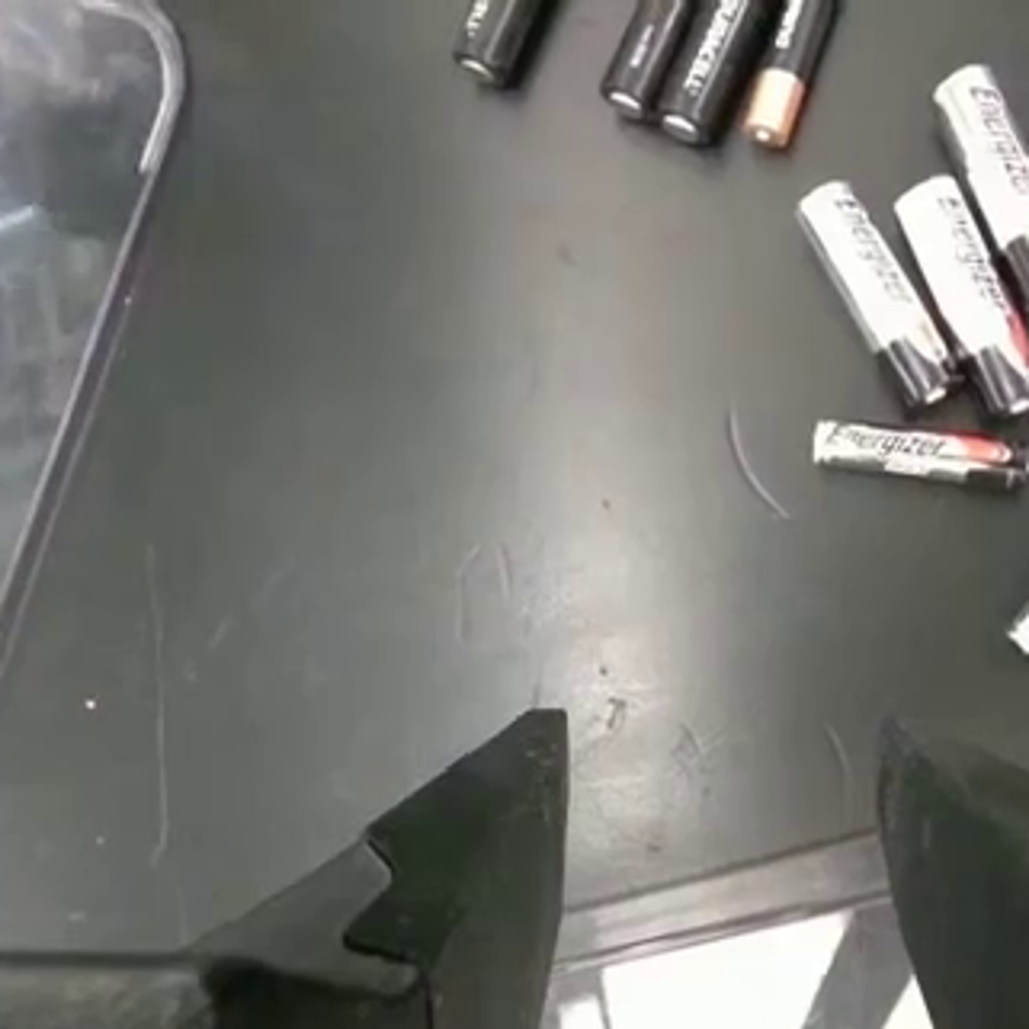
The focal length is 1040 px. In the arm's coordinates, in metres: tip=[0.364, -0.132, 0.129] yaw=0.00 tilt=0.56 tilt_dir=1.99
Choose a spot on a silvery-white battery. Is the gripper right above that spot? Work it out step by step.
Silvery-white battery: at (902, 338)
Going straight down, the gripper lands at: (815, 757)
Gap right in the image ≈ 0.021 m
Gap up in the image ≈ 0.084 m
Image right, in the arm's axes = (cos(yaw), sin(yaw)) = (cos(0.00), sin(0.00)) = (1.000, 0.000)
Image up, in the arm's axes = (-sin(yaw), cos(yaw)) = (0.000, 1.000)
Move = gap right × image right + gap up × image up = 0.021 × (1.000, 0.000) + 0.084 × (0.000, 1.000) = (0.021, 0.084) m
Goal = tip + move = (0.364, -0.132) + (0.021, 0.084) = (0.385, -0.048) m
Distance to move = √(0.021² + 0.084²) = 0.087 m
Lined up (within 0.02 m)? 0.087 ≥ 0.02, so no
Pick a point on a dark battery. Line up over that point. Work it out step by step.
Dark battery: at (719, 52)
Going straight down, the gripper lands at: (815, 757)
Gap right in the image ≈ -0.013 m
Gap up in the image ≈ 0.148 m
Image right, in the arm's axes = (cos(yaw), sin(yaw)) = (cos(0.00), sin(0.00)) = (1.000, 0.000)
Image up, in the arm's axes = (-sin(yaw), cos(yaw)) = (0.000, 1.000)
Move = gap right × image right + gap up × image up = -0.013 × (1.000, 0.000) + 0.148 × (0.000, 1.000) = (-0.013, 0.148) m
Goal = tip + move = (0.364, -0.132) + (-0.013, 0.148) = (0.351, 0.016) m
Distance to move = √((-0.013)² + 0.148²) = 0.149 m
Lined up before moving (within 0.02 m)? 0.149 ≥ 0.02, so no
